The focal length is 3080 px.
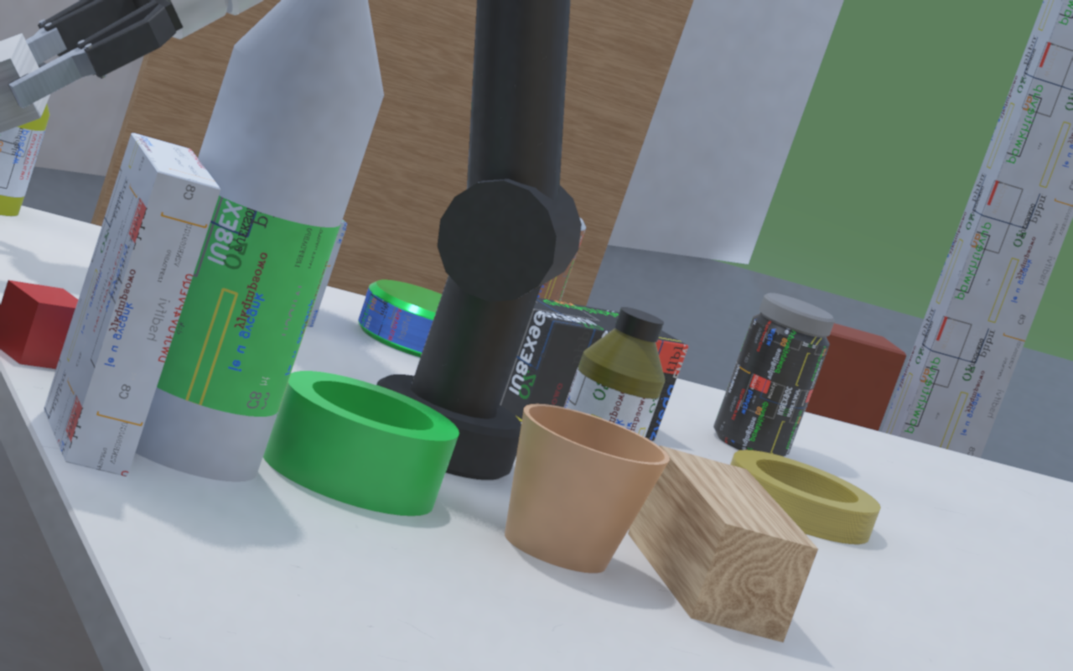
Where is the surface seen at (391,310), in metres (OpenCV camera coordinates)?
(-0.105, -0.018, 2.215)

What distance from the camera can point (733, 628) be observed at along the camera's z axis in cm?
180.1

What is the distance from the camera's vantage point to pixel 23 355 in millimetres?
1833

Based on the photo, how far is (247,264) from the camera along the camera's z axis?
1.705 metres

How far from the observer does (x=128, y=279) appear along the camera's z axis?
165.1 centimetres

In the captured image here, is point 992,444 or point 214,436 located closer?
point 214,436

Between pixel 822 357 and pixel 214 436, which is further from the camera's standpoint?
pixel 822 357

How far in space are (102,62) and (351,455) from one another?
35.3cm

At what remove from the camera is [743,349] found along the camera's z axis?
228.4cm

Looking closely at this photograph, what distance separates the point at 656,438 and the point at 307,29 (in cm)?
62.5

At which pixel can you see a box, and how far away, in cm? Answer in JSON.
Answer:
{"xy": [130, 304], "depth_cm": 165.5}

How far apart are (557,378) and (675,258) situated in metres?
4.917

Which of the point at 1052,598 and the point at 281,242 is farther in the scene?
the point at 1052,598

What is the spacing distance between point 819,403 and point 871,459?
266.9 cm

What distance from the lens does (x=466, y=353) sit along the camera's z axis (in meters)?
1.928

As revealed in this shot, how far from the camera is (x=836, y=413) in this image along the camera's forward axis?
5094mm

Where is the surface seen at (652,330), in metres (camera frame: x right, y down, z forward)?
(0.075, -0.003, 1.999)

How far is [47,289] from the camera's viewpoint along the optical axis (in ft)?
6.113
